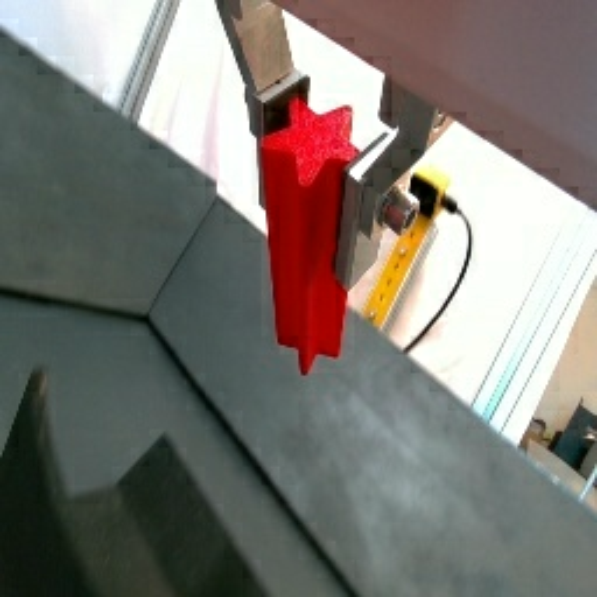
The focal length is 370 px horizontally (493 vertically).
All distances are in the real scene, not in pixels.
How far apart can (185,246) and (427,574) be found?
43.5 cm

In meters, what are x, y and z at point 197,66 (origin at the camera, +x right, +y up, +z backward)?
(-0.215, 0.401, -0.826)

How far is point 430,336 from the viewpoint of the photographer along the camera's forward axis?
523mm

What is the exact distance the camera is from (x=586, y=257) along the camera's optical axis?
0.43 metres

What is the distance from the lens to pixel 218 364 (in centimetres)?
43.2

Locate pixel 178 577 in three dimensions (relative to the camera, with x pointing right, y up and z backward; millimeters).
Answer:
(-67, -124, -216)

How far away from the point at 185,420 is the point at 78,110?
0.30 meters

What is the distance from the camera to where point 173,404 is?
0.38 meters

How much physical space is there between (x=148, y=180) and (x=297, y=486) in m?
0.36

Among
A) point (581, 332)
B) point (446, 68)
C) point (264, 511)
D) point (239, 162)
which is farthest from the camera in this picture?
point (581, 332)

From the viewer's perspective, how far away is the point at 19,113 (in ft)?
1.22

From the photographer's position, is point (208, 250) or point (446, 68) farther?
point (208, 250)

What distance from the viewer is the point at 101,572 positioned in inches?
7.75

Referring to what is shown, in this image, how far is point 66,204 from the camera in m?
0.40

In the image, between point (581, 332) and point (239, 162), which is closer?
point (239, 162)

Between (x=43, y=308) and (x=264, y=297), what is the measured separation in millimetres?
249

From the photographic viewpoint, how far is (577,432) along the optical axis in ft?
9.07

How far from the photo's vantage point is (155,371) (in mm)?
404

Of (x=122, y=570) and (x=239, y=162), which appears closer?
(x=122, y=570)

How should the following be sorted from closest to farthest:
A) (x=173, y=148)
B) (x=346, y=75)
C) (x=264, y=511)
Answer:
(x=264, y=511) → (x=346, y=75) → (x=173, y=148)

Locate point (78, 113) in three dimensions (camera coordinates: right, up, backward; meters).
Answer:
(-0.252, 0.167, -0.427)

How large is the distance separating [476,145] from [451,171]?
0.04 metres

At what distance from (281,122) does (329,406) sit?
303mm
